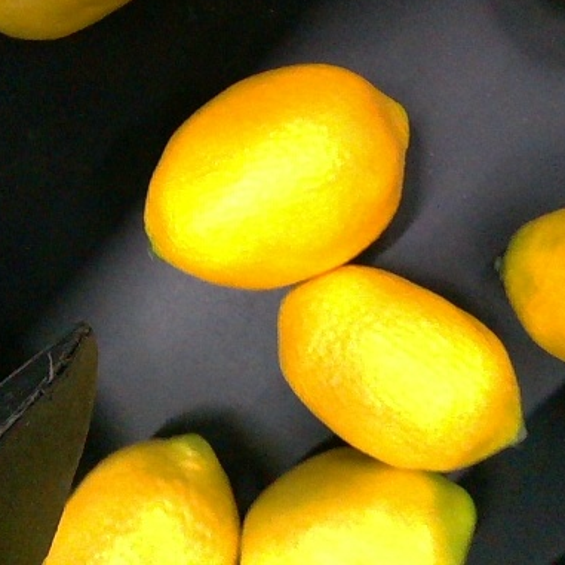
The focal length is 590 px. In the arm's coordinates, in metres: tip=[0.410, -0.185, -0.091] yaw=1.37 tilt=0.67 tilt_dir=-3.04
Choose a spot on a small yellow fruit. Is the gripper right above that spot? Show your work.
Small yellow fruit: pixel (390, 364)
Where the gripper would land: (373, 322)
Error right in the image: about 0.005 m
Error up in the image: about -0.011 m
Image right, in the arm's axes = (cos(yaw), sin(yaw)) = (cos(1.37), sin(1.37)) = (0.199, 0.980)
Image up, in the arm's axes = (-sin(yaw), cos(yaw)) = (-0.980, 0.199)
Move = error right * image right + error up * image up = 0.005 * (0.199, 0.980) + (-0.011) * (-0.980, 0.199) = (0.012, 0.003) m
Target = tip + move = (0.410, -0.185) + (0.012, 0.003) = (0.422, -0.182) m
Distance to move = sqrt(0.012^2 + 0.003^2) = 0.012 m
Lined up (within 0.02 m)? 0.012 < 0.02, so yes
